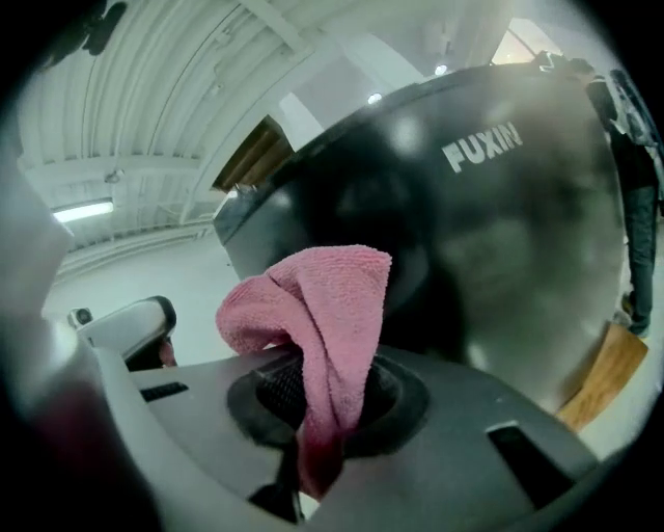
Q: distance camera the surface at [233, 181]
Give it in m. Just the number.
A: 1.979
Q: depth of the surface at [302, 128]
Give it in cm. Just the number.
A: 134.1
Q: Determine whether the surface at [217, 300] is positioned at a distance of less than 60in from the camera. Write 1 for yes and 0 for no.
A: 0
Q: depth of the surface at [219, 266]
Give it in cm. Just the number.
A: 279.6
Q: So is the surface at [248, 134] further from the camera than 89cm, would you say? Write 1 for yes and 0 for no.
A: 1
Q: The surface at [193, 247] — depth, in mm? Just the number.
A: 2437
